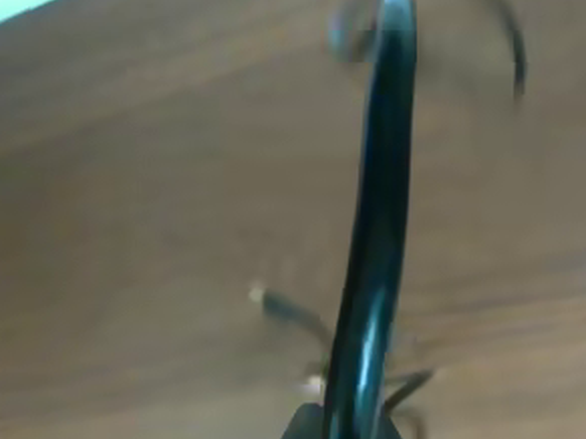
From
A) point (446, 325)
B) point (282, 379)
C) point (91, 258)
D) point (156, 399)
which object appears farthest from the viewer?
point (91, 258)

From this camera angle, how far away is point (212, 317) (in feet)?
1.851

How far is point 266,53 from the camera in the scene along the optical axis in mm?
585

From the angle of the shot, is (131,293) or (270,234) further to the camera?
(131,293)

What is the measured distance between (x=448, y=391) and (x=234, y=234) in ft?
0.720

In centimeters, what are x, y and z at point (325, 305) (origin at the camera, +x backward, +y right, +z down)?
(-52.4, 2.7, 6.8)

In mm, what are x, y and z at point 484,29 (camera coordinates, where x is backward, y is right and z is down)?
(-506, 153, -152)

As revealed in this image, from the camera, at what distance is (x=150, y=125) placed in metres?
0.625

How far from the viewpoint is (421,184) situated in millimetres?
506

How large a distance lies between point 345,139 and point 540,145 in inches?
6.15

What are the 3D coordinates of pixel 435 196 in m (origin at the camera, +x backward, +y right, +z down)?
(-0.500, 0.111, -0.018)

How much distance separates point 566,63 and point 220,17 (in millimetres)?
315

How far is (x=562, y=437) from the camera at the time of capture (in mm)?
437

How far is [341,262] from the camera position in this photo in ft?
1.719

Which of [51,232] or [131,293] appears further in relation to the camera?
[51,232]

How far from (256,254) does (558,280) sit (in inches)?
9.55

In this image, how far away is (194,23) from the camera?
62.4cm

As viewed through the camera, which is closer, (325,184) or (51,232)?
(325,184)

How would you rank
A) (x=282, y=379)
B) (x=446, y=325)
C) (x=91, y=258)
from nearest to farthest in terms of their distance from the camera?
(x=446, y=325) < (x=282, y=379) < (x=91, y=258)

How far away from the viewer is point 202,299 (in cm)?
57.1

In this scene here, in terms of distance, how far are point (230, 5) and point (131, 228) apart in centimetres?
22.6

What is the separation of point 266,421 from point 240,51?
32.3 centimetres

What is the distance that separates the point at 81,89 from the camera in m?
0.668
